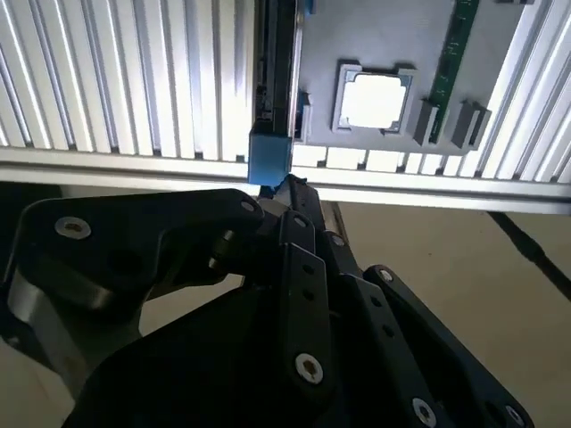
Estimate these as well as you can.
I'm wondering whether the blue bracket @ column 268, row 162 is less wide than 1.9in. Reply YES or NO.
YES
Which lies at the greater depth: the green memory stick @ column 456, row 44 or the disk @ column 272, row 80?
the green memory stick
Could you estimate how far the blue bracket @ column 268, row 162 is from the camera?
17.6cm
